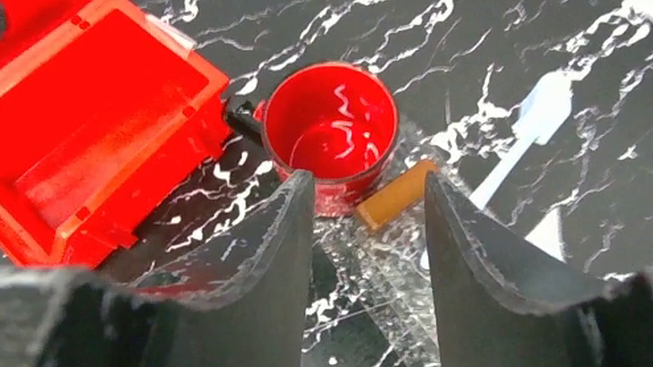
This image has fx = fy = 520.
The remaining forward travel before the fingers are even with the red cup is 18.1 centimeters.
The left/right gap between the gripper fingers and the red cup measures 3.5 centimeters left.
